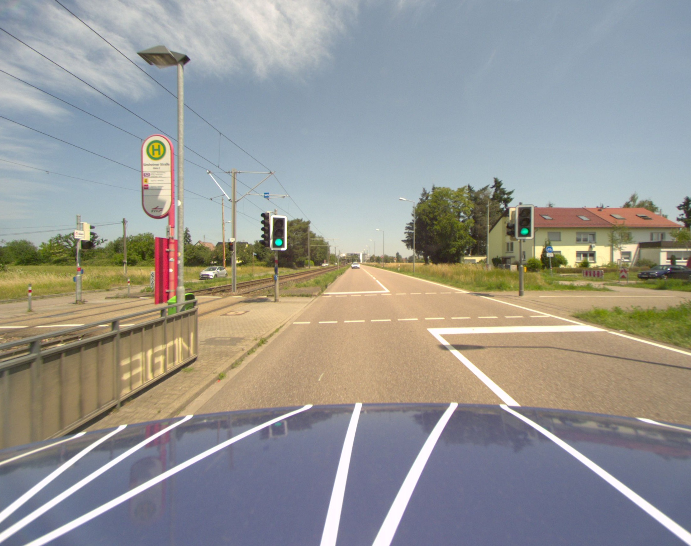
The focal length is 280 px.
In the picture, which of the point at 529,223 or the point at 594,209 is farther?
the point at 594,209

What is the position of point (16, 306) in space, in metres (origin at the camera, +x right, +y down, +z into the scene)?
(-15.31, 1.53, 14.08)

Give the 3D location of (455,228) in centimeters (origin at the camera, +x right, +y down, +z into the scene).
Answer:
(2084, -837, 5152)

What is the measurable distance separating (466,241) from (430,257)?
53.0 feet

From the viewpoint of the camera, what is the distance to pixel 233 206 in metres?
17.0

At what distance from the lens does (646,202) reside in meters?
61.1

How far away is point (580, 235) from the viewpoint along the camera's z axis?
127 ft

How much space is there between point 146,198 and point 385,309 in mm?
7601

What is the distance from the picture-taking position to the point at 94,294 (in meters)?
18.8

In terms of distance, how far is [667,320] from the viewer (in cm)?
638

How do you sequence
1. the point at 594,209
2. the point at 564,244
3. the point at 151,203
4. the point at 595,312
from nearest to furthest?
1. the point at 151,203
2. the point at 595,312
3. the point at 564,244
4. the point at 594,209

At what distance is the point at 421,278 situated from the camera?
25.6 metres

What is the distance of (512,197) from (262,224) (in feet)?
234

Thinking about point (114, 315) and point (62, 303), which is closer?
point (114, 315)

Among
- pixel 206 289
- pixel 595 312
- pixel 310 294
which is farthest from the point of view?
pixel 206 289

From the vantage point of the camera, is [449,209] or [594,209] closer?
[594,209]

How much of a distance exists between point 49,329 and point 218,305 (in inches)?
191

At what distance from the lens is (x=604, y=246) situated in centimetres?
3831

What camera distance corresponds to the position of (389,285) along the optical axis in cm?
1929

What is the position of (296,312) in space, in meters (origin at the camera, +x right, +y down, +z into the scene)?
(-1.66, 1.37, 10.05)

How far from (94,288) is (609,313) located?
92.0 feet

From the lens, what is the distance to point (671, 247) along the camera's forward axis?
117 feet

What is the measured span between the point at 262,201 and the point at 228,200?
2015mm
